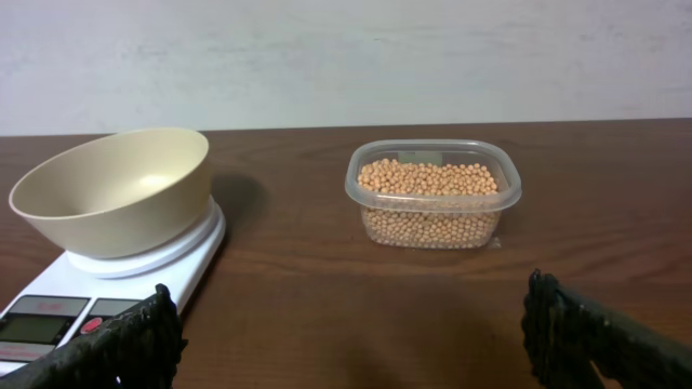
Prompt: How far should the hand move laterally to line up with the bowl located at 114,196?
Response: Left 26 centimeters.

Prompt: what's the side-to-side gap from the fingers to the scale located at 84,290
Response: Left 23 centimeters.

Prompt: gripper pushed 14 centimeters where it points... still short of the bowl located at 114,196? (Y/N)
Response: Y.

